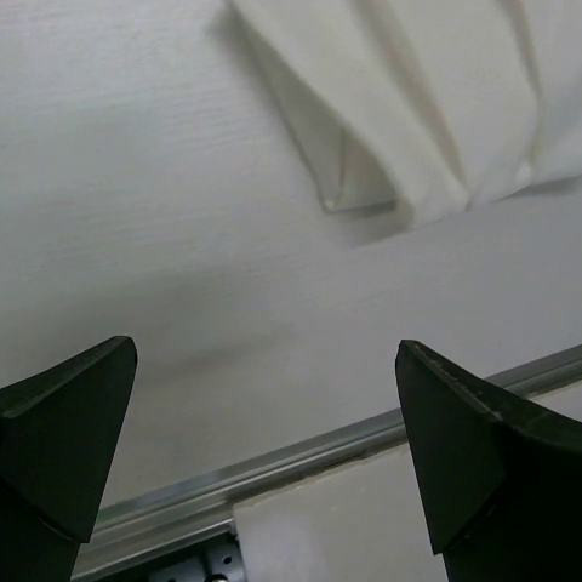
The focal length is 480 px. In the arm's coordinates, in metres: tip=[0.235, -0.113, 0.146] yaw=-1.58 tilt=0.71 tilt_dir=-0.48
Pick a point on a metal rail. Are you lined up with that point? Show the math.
Metal rail: at (266, 467)
Spot straight below the gripper: (188, 267)
Error right in the image: about 0.046 m
Error up in the image: about -0.147 m
Image right, in the arm's axes = (cos(yaw), sin(yaw)) = (cos(-1.58), sin(-1.58)) = (-0.009, -1.000)
Image up, in the arm's axes = (-sin(yaw), cos(yaw)) = (1.000, -0.009)
Move = error right * image right + error up * image up = 0.046 * (-0.009, -1.000) + (-0.147) * (1.000, -0.009) = (-0.147, -0.045) m
Goal = tip + move = (0.235, -0.113) + (-0.147, -0.045) = (0.088, -0.158) m
Distance to move = sqrt((-0.147)^2 + (-0.045)^2) = 0.154 m
Lined up (within 0.02 m)? 0.154 >= 0.02, so no
